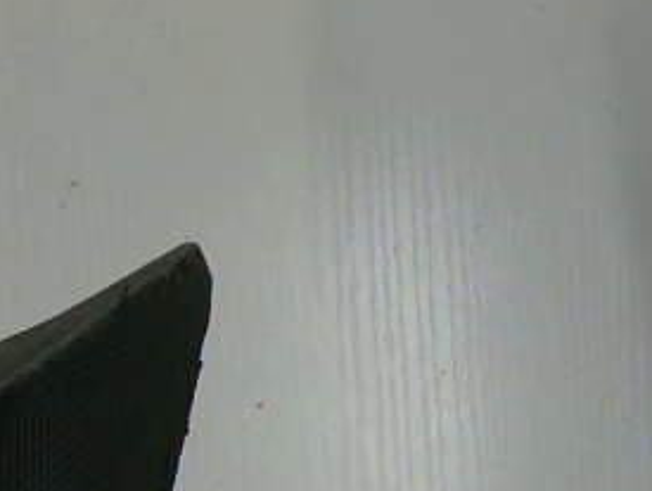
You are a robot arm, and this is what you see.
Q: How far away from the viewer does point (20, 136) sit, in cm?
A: 33.6
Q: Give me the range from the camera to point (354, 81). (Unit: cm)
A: 28.4
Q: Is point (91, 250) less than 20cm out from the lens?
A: no
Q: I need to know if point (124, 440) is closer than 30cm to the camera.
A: yes
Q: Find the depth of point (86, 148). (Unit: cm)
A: 32.5
